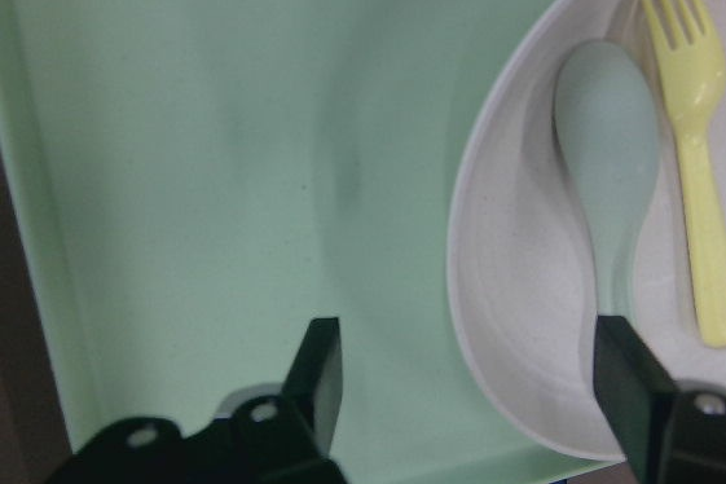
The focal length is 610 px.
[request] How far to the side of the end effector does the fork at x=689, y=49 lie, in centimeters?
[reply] Lining my fingers up with the fork at x=689, y=49 takes a sideways move of 7.1 centimeters to the right.
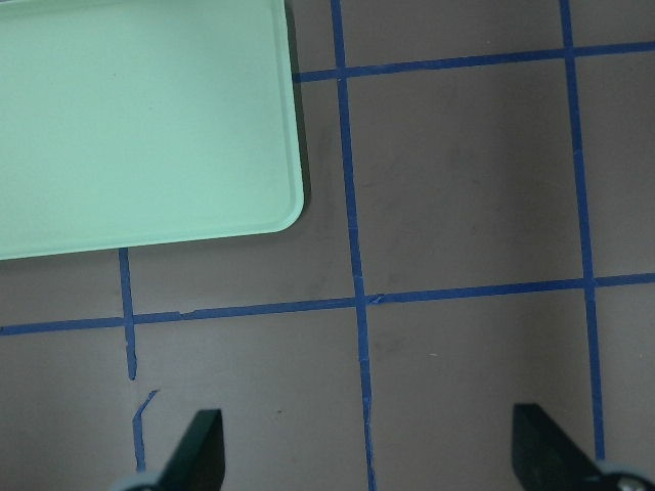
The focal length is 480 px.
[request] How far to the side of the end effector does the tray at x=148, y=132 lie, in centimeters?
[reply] Lining my fingers up with the tray at x=148, y=132 takes a sideways move of 20.2 centimeters to the left.
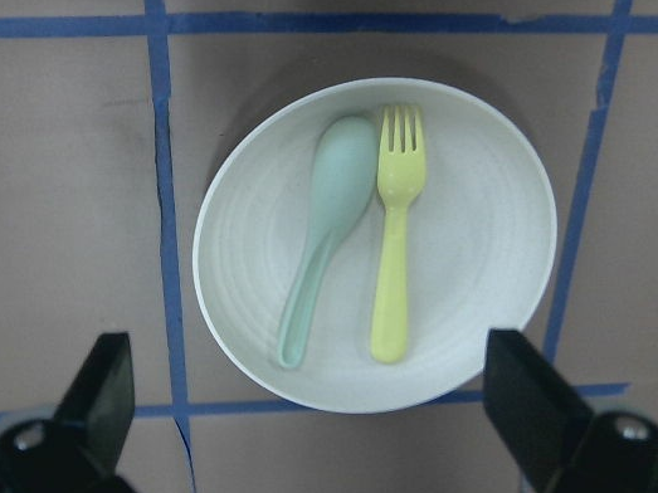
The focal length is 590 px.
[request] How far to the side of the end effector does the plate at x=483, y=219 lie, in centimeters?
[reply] Lining my fingers up with the plate at x=483, y=219 takes a sideways move of 11.1 centimeters to the right.
